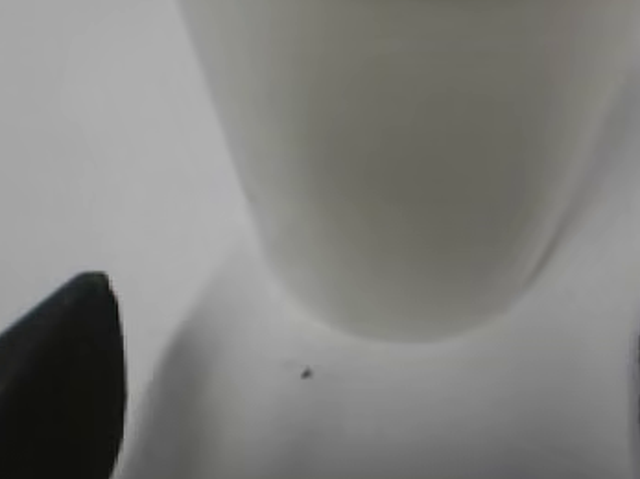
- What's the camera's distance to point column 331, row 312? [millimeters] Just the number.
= 149
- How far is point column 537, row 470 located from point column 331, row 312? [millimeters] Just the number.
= 40
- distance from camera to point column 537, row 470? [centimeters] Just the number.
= 13.3
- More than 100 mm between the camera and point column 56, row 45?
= Yes.
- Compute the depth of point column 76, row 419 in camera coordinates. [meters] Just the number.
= 0.107
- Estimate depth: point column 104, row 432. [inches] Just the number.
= 4.6
